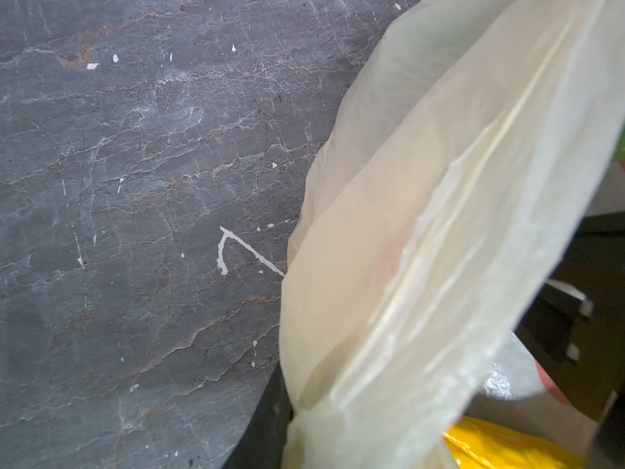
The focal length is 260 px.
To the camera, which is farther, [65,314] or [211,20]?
[211,20]

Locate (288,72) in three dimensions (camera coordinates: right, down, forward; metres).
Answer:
(-0.016, -0.102, 0.174)

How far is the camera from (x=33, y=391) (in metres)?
0.14

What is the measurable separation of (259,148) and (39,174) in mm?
130

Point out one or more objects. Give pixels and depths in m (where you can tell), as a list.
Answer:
- yellow banana (506, 446): 0.124 m
- pale-yellow plastic bag (445, 203)

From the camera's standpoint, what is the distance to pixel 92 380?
0.454 ft

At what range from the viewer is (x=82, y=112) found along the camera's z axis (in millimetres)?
162

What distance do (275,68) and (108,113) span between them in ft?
0.36

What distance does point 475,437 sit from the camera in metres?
0.12

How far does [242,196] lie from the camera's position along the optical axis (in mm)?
159

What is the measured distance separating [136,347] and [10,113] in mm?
157

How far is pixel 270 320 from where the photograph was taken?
5.84 inches

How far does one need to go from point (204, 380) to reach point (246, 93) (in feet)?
0.53

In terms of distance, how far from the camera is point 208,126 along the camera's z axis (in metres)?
0.17

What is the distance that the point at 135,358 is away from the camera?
14.1cm

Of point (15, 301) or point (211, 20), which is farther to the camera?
point (211, 20)

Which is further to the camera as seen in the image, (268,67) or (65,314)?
(268,67)

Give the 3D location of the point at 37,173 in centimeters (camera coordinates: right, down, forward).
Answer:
(-16.3, -3.4, 15.4)
